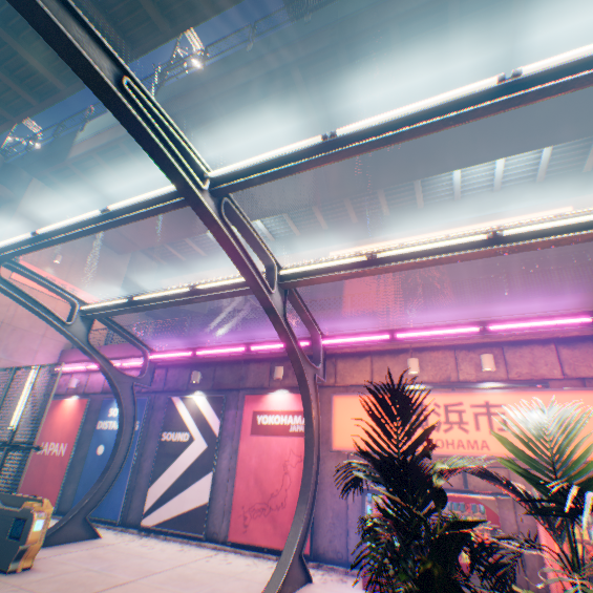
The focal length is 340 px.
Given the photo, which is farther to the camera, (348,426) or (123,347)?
(123,347)

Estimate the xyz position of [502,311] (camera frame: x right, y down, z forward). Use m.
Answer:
(5.96, 0.44, 9.70)

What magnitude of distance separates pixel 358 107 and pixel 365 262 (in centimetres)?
883

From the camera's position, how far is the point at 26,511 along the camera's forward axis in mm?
7432

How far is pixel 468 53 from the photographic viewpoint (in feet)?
38.5

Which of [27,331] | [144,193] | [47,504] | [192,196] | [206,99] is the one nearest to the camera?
[192,196]

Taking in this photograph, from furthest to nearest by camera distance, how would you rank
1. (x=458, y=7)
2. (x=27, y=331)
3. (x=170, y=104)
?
1. (x=27, y=331)
2. (x=170, y=104)
3. (x=458, y=7)

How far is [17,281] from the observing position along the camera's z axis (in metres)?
16.1

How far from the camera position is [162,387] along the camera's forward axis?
44.4ft

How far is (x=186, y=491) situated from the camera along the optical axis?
11.0 m

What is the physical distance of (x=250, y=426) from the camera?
1110 centimetres

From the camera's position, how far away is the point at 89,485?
12725mm

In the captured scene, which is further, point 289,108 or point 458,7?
point 289,108

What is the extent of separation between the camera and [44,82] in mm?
13845

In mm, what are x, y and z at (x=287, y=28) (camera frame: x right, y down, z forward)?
(-366, -10332, 13444)

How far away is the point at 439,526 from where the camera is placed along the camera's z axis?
11.6 ft

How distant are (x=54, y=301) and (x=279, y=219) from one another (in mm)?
12778

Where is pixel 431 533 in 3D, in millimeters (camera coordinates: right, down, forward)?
(1452, 2549, 3496)

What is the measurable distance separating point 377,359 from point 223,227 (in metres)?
6.64

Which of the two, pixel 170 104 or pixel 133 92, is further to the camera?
pixel 170 104

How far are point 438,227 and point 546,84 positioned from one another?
45.0 ft

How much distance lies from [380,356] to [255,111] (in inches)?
437

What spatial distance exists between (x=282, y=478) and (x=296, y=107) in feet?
44.9
